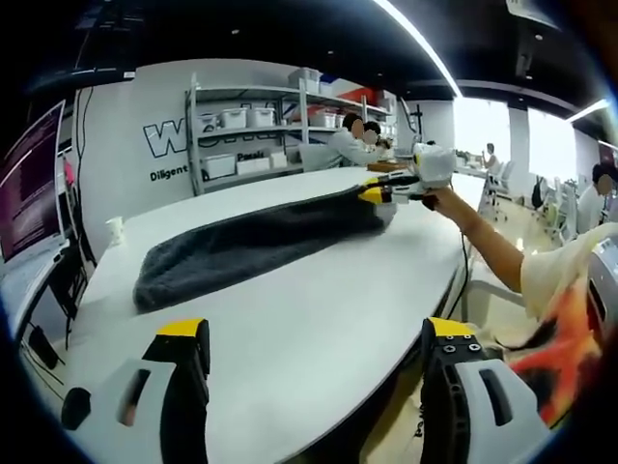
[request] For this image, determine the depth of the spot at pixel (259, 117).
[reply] The depth is 82.4 inches.
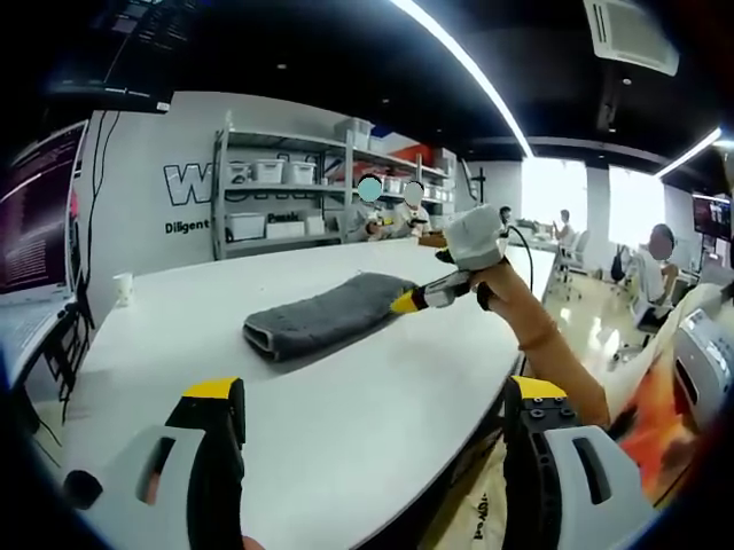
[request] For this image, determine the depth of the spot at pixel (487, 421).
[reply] The depth is 8.8 inches.
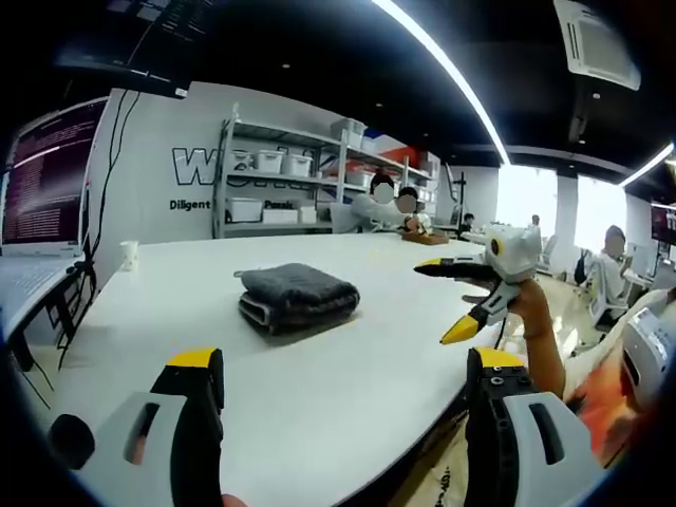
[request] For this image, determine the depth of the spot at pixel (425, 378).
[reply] The depth is 9.5 inches.
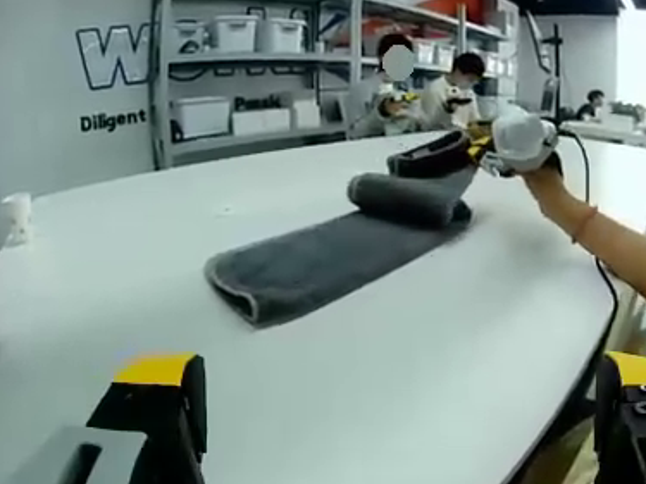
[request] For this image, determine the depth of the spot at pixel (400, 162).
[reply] The depth is 23.3 inches.
